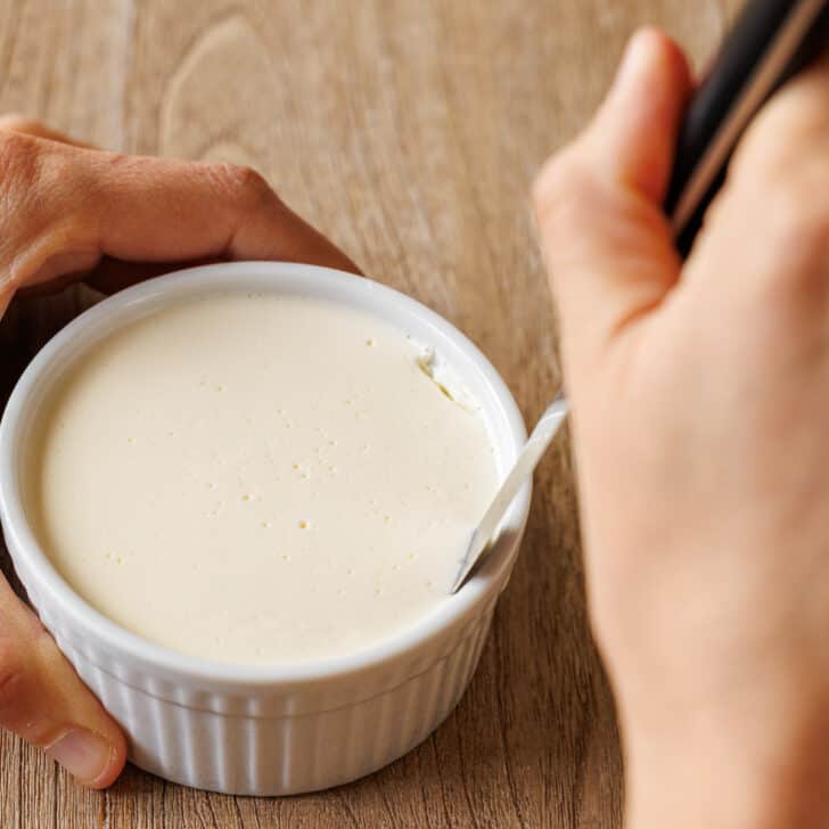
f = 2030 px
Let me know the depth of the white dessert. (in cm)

34.4 cm

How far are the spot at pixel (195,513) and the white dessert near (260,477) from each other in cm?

1.3 cm

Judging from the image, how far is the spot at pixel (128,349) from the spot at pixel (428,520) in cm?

6.5 cm

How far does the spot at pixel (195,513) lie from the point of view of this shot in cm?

33.9 cm

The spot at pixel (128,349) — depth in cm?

36.4 cm

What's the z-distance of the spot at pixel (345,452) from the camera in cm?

35.0 cm

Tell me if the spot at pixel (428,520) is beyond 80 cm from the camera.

no

